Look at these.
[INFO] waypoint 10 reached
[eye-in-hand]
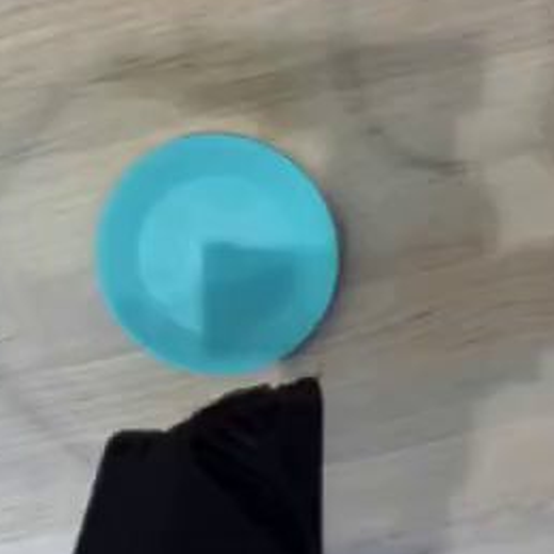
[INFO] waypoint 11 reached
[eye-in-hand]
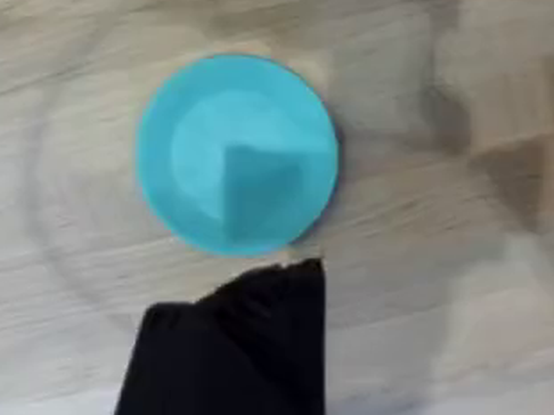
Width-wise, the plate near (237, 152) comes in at 11.4 centimetres.
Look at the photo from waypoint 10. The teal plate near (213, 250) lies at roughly 37.3 centimetres from the camera.
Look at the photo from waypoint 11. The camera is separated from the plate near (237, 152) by 37.3 centimetres.
